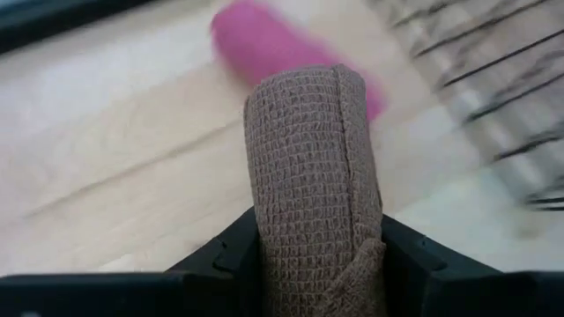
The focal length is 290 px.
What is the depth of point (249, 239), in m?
0.07
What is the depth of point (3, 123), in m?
0.18
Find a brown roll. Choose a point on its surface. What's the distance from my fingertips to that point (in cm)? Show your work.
Where the fingertips would meet: at (310, 211), depth ≈ 11.0 cm
Brown roll: at (310, 176), depth ≈ 7.7 cm
Forward = object depth − fingertip depth = 7.7 − 11.0 = -3.3 cm
Right of the fingertips ≈ -0.3 cm
Down from the fingertips ≈ -1.5 cm
Total distance = √(forward² + right² + down²) = √((-3.3)² + (-0.3)² + (-1.5)²) = 3.6 cm
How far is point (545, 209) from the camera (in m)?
0.17
